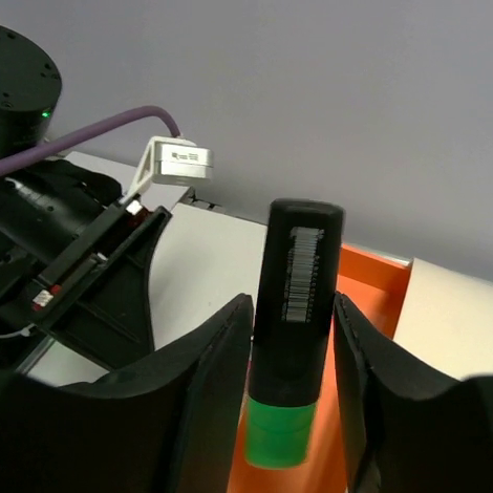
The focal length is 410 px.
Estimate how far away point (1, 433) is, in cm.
3.5
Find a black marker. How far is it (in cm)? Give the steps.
Location: (303, 241)
Endpoints: (271, 468), (309, 200)
Apparent size = √((309 − 271)² + (468 − 200)²) = 271 px
True size ≈ 9.5 cm
Depth = focal length × true size ÷ apparent size = 410 × 9.5 ÷ 271 = 14.4 cm
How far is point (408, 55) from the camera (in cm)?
43.9
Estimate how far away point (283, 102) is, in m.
0.519
